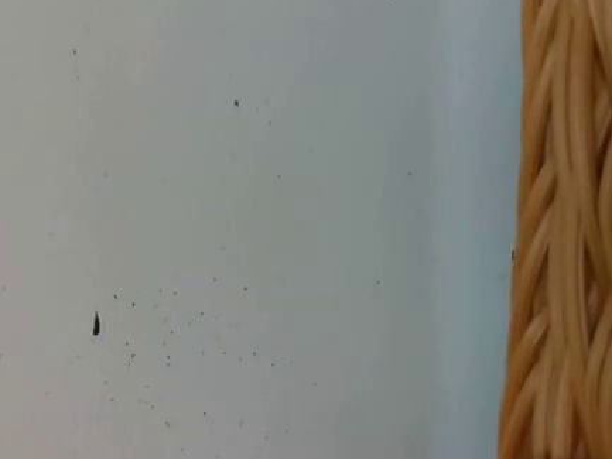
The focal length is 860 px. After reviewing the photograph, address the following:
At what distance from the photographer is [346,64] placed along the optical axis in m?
0.27

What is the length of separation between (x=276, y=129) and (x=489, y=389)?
12.2 cm

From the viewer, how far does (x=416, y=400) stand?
28.5 centimetres

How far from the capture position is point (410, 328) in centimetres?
28.5

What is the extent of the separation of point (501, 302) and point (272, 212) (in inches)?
3.96

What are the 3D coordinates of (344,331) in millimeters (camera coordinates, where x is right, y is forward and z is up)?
(12, 269, -32)

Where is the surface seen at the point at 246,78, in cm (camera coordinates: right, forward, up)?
(-1.7, 25.4, 4.4)

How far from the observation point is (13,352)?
221 millimetres

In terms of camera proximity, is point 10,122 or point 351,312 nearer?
point 10,122

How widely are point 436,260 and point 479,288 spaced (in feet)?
0.08

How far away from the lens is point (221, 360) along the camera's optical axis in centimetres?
24.8

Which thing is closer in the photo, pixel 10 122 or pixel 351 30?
pixel 10 122

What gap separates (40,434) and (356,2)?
15.9cm

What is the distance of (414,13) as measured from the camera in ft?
0.95

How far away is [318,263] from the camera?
10.42 inches

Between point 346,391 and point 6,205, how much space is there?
11.6cm

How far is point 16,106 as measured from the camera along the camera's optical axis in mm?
223

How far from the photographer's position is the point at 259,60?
256 millimetres

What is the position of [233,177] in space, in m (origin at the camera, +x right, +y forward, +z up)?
(-0.021, 0.251, 0.015)
